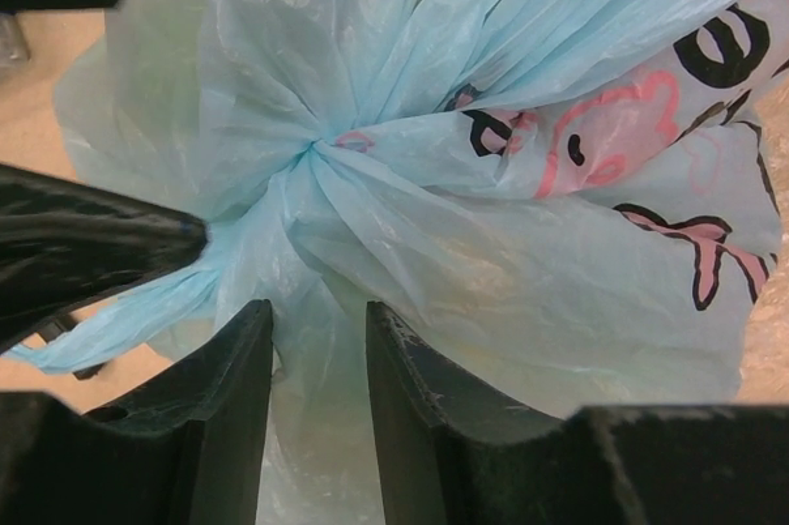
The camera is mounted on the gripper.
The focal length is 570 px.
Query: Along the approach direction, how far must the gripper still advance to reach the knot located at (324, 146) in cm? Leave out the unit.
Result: 2.8
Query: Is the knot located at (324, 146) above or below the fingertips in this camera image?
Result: Above
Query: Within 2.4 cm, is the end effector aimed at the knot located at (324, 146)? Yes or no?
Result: No
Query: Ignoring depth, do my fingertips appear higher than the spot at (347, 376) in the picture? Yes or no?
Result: Yes
